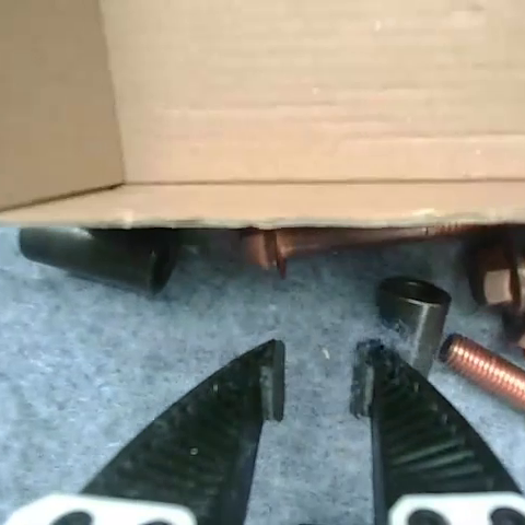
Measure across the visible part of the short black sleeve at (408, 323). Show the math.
True size ≈ 1.6 cm
Opposite edges: (380, 317), (442, 332)
Apparent size = √((442 - 380)² + (332 - 317)²) = 64 px
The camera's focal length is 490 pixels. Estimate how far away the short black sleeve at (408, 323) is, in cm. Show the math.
Depth = focal length · true size / apparent size = 490 · 1.6 / 64 = 12.2 cm
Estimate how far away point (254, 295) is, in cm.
13.5
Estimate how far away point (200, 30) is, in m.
0.117
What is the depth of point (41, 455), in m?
0.154
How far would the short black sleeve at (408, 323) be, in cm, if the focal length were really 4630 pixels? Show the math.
Depth = focal length · true size / apparent size = 4630 · 1.6 / 64 = 115.8 cm
